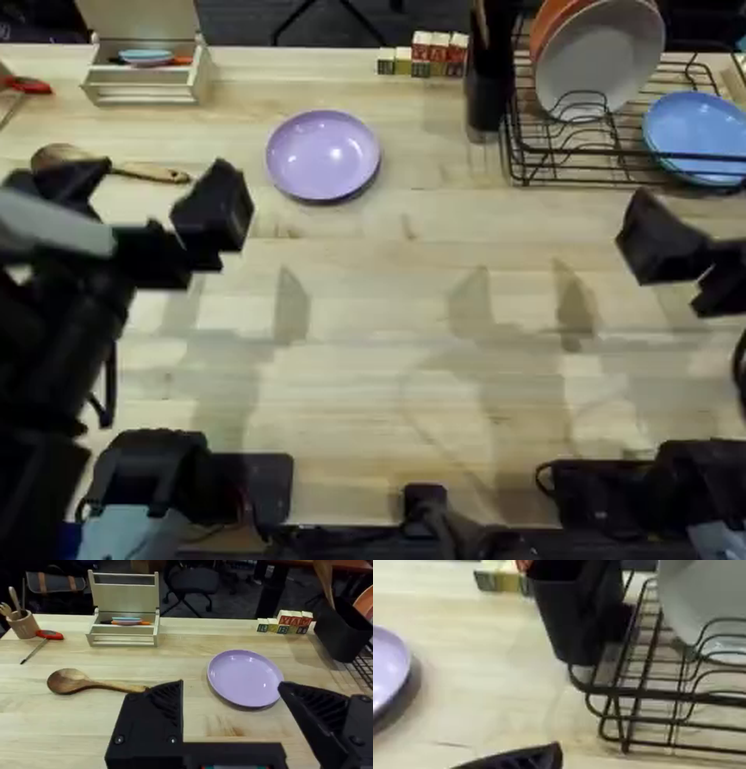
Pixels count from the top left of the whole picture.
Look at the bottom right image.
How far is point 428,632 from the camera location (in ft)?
2.120

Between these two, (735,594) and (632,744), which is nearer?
(632,744)

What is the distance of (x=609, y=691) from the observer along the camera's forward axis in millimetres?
398

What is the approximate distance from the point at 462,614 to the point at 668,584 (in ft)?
0.867

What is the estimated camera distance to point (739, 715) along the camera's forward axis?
1.574 ft

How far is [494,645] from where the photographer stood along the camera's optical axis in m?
0.612

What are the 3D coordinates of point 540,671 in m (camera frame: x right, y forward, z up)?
(-0.019, 0.570, -0.007)

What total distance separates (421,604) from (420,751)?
0.802 ft

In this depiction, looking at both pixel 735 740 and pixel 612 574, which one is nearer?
pixel 735 740

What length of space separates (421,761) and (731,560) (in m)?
0.351

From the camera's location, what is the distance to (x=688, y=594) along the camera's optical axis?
0.529 meters

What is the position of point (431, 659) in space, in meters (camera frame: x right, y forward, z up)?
(-0.135, 0.609, 0.004)

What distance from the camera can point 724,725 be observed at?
0.473 meters

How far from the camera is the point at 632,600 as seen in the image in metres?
0.650

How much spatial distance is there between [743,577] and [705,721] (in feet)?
0.505

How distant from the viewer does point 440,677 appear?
0.584 metres

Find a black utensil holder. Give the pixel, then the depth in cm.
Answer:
[577,590], 45.4 cm
